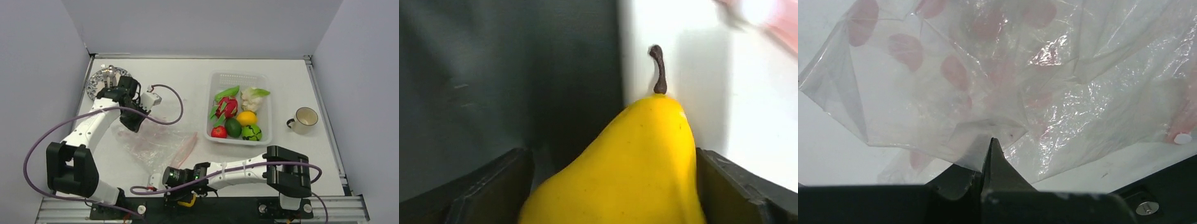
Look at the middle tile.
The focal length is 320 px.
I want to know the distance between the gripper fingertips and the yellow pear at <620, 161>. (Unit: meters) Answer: Something like 0.029 m.
